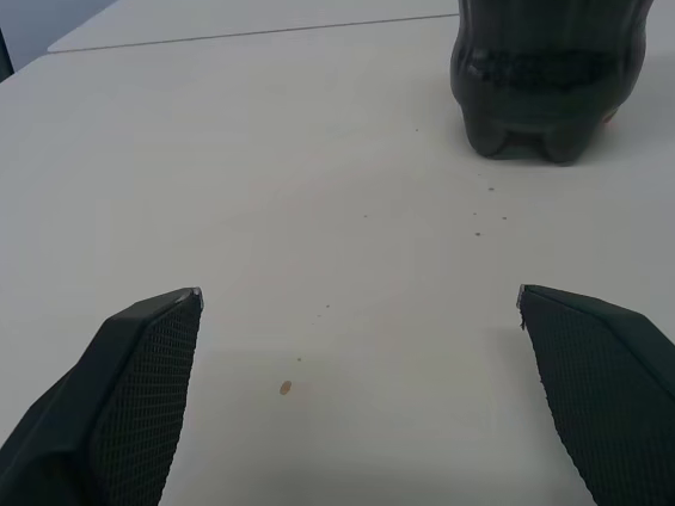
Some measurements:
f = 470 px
What's the distance from my viewpoint to the surface at column 288, row 388? (in cm)
Answer: 11.2 cm
Quick one: the surface at column 581, row 57 nearer the lens than the surface at column 338, row 431?
Answer: No
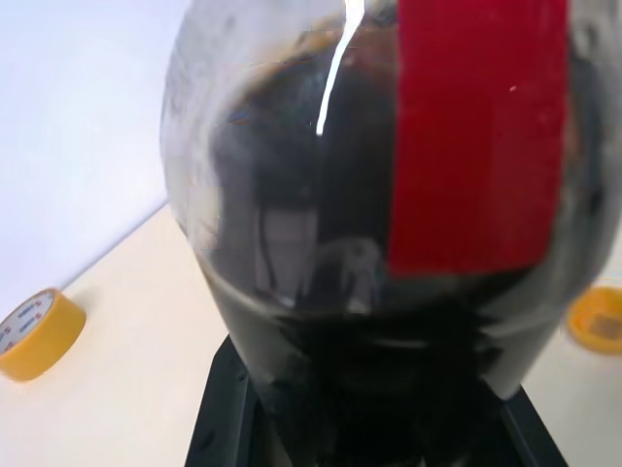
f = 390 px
What's the distance from my viewpoint to the surface at column 448, row 407? (in cm)
Answer: 6.4 cm
Quick one: the surface at column 225, row 365 nearer the lens than the surface at column 44, row 337?
Answer: Yes
